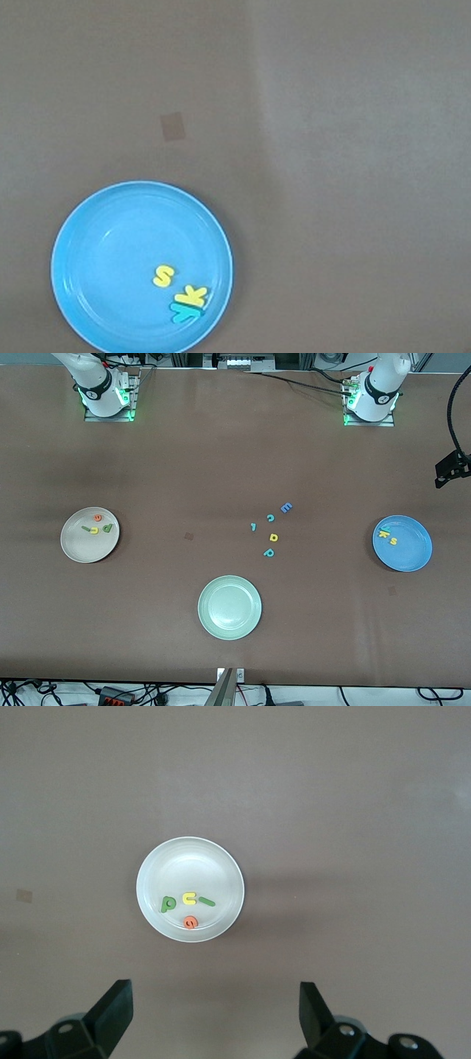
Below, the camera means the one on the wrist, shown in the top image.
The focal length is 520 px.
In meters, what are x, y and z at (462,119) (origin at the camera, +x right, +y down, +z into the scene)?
(0.252, -0.062, 0.590)

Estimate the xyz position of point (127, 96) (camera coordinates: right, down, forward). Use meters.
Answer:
(-0.119, -0.087, 0.581)

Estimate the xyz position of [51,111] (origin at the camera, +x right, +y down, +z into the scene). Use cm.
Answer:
(-20.4, -7.2, 57.8)

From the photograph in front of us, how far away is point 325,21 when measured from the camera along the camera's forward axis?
0.590 m

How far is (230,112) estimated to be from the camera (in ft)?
1.914

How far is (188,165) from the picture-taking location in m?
0.580

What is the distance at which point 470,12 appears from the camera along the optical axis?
23.42 inches

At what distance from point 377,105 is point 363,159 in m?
0.060

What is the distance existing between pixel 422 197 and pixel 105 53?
0.386m

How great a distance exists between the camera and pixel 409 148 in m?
0.588

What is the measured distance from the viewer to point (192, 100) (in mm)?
583

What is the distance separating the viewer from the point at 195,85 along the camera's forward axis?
0.583 m

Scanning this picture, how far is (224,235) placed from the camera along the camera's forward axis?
55.2 centimetres

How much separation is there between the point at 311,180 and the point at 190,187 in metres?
0.136

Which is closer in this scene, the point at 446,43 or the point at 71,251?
the point at 71,251

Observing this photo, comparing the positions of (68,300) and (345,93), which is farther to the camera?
(345,93)

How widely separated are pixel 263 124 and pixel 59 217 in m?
0.251

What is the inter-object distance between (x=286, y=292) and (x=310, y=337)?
0.059 metres

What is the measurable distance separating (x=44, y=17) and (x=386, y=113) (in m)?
0.390

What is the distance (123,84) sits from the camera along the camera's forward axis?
581 mm
